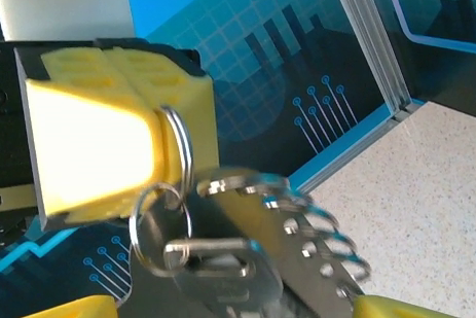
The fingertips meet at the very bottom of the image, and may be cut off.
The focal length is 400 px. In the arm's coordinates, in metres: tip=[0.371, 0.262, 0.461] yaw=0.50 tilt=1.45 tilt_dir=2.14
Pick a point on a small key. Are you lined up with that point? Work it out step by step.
Small key: pixel (224, 270)
Going straight down, the gripper lands at: (233, 315)
Error right in the picture ≈ 0.005 m, ignoring height (the point only appears left of the landing spot because of the viewpoint)
Error up in the picture ≈ 0.003 m
Picture right, in the arm's axes = (cos(yaw), sin(yaw)) = (cos(0.50), sin(0.50)) = (0.878, 0.479)
Picture up, in the arm's axes = (-sin(yaw), cos(yaw)) = (-0.479, 0.878)
Move = error right × picture right + error up × picture up = 0.005 × (0.878, 0.479) + 0.003 × (-0.479, 0.878) = (0.003, 0.005) m
Target = tip + move = (0.371, 0.262) + (0.003, 0.005) = (0.374, 0.267) m
Distance to move = √(0.003² + 0.005²) = 0.006 m
Lined up (within 0.02 m)? 0.006 < 0.02, so yes
